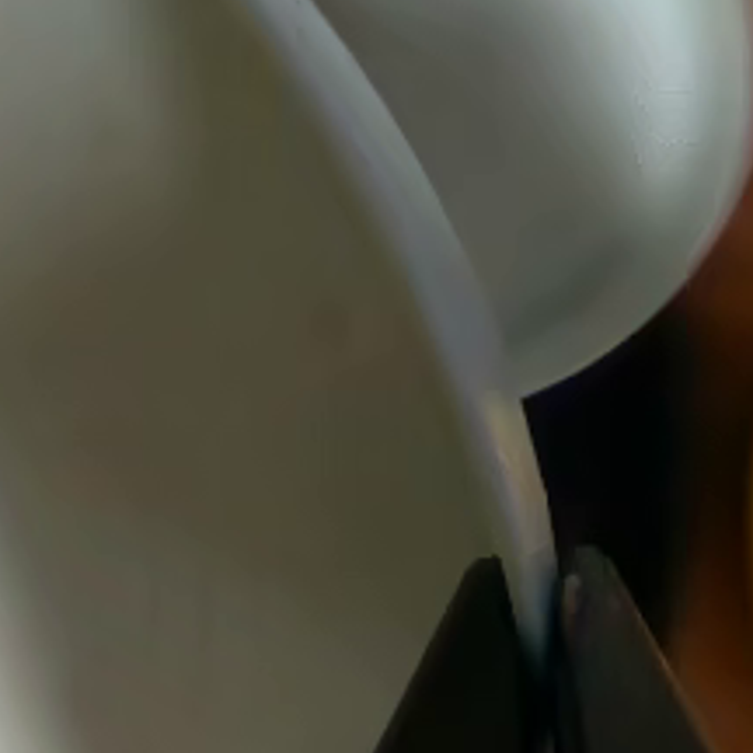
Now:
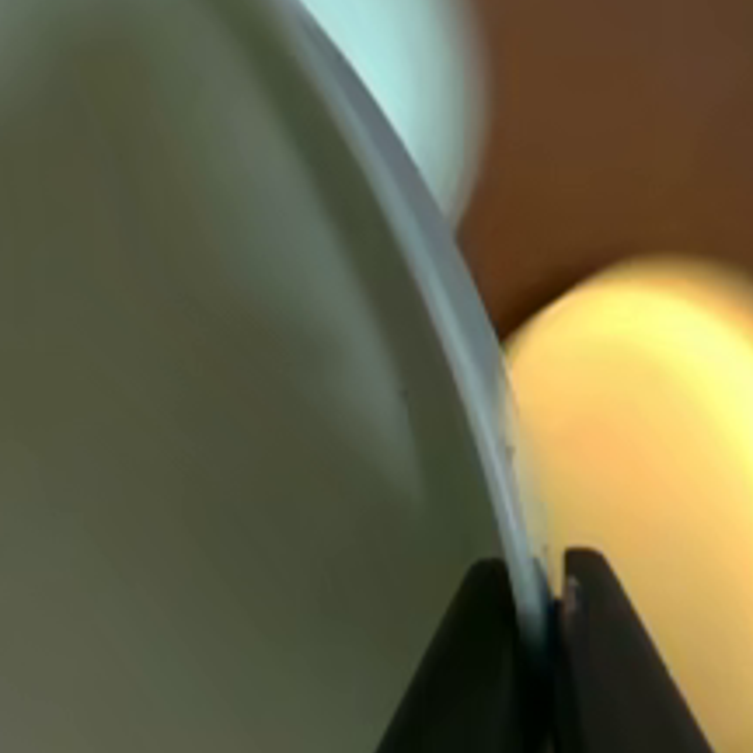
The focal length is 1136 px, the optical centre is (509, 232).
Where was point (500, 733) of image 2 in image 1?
on the gripper
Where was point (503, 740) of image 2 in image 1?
on the gripper
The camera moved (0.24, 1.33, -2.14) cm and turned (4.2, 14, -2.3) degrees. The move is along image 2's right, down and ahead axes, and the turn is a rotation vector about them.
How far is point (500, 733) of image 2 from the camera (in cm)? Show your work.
Same point in image 1: it moves with the camera, so can't triangulate
Depth ≈ 6.5 cm
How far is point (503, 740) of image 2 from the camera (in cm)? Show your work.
Same point in image 1: it moves with the camera, so can't triangulate
Depth ≈ 6.5 cm
